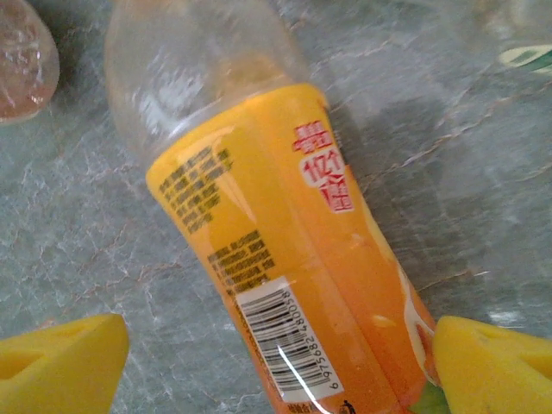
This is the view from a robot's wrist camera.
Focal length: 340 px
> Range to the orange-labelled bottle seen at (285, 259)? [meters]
0.091
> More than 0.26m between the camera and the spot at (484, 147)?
no
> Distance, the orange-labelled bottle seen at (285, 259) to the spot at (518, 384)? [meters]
0.055
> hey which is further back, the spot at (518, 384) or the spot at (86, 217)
spot at (86, 217)
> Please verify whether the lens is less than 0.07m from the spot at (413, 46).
no
